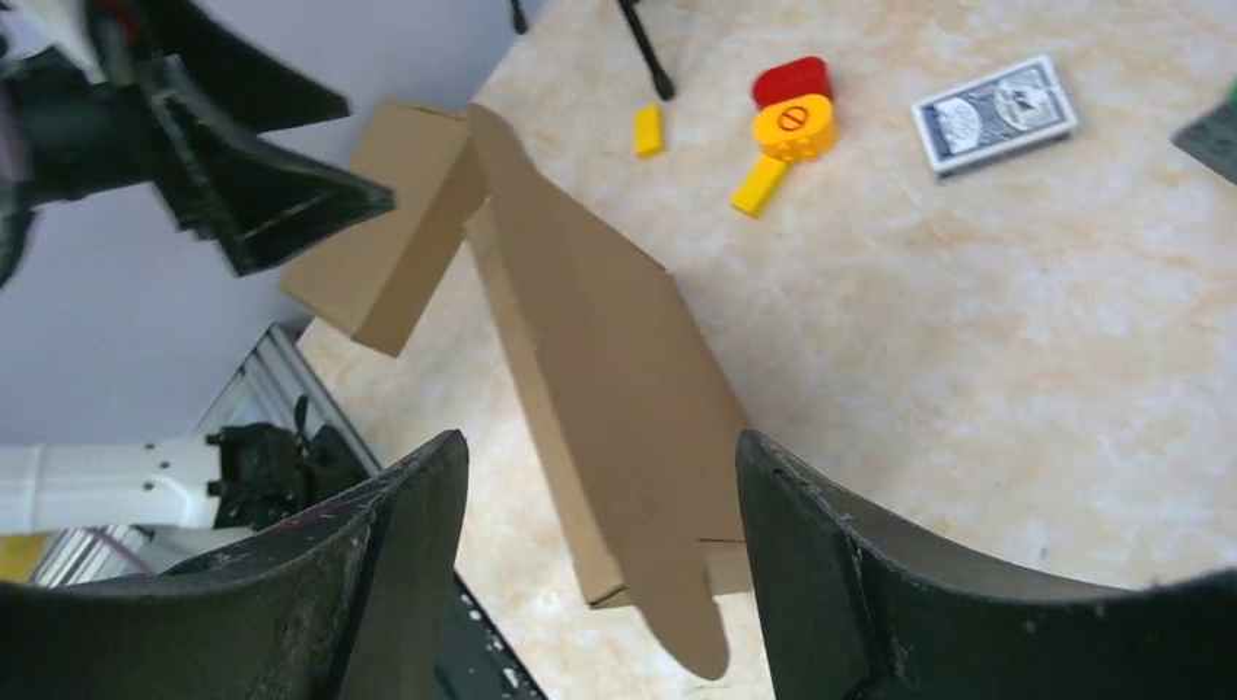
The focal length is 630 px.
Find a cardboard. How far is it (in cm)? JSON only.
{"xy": [362, 277], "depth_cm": 65.8}
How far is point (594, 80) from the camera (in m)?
0.679
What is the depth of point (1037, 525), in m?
0.371
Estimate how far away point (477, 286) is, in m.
0.661
